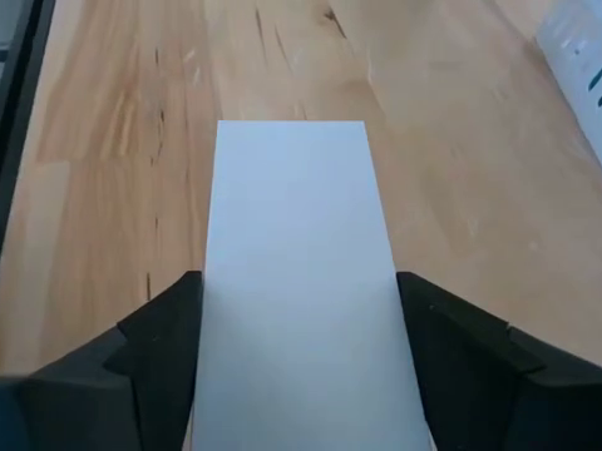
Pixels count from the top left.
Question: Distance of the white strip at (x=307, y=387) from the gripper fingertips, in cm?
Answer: Distance is 3.0 cm.

